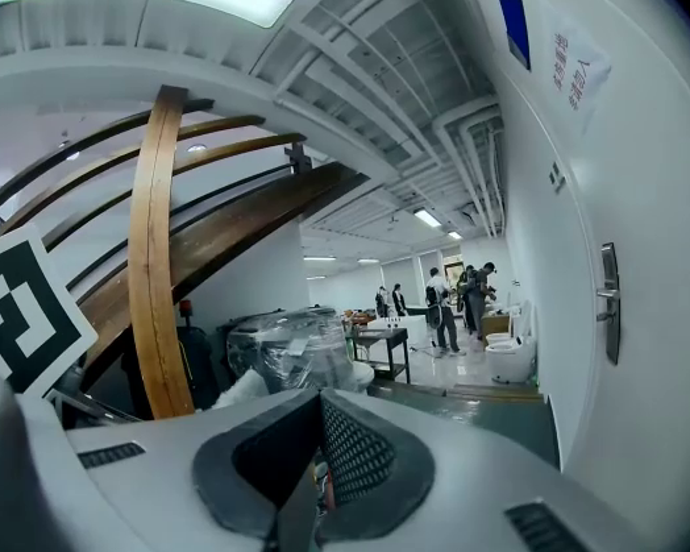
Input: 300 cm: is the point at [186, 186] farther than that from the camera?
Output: nope
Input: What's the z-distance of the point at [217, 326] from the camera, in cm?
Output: It's roughly 173.4 cm from the lens.
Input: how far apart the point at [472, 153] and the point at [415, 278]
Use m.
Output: Looks like 3.663 m.
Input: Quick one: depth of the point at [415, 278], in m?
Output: It's about 5.005 m away.
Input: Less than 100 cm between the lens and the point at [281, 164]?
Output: nope
